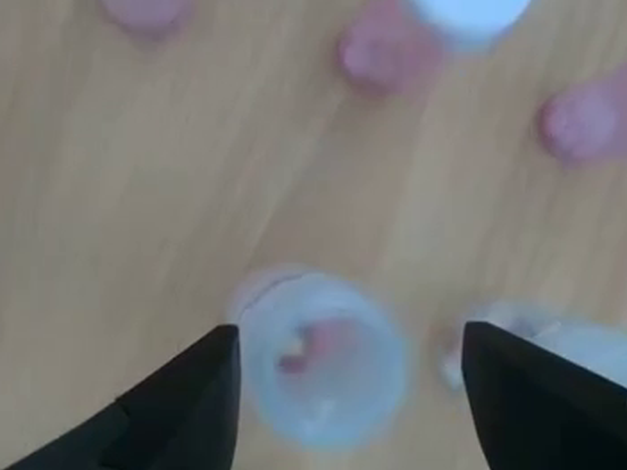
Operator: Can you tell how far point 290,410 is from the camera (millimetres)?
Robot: I'd say 114 millimetres.
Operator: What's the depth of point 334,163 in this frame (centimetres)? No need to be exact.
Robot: Roughly 17 centimetres from the viewpoint.
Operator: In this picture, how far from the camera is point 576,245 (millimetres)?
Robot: Looks like 189 millimetres.
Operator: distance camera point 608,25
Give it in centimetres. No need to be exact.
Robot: 19 centimetres or so.
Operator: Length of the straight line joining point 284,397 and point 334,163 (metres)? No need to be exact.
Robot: Roughly 0.08 metres.
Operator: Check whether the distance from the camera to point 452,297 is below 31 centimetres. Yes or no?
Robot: Yes.
